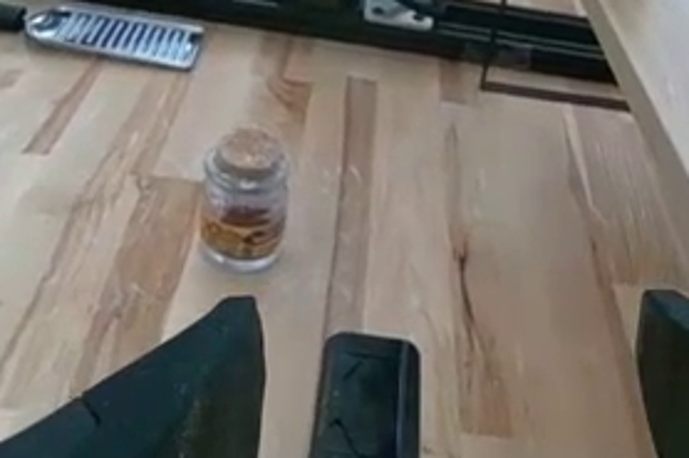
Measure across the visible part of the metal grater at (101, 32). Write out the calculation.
Real size ≈ 11.8 cm
Opposite edges: (25, 20), (199, 49)
Size in the image = sqrt((199 - 25)^2 + (49 - 20)^2) = 176 px
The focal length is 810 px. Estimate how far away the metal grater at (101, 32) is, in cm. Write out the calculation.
Distance from the camera = focal length * real size / size in the image = 810 * 11.8 / 176 = 54.3 cm
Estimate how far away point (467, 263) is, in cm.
42.6
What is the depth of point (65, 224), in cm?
40.0
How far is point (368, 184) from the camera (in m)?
0.47
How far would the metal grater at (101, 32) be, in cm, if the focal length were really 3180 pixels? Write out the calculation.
Distance from the camera = focal length * real size / size in the image = 3180 * 11.8 / 176 = 213.2 cm
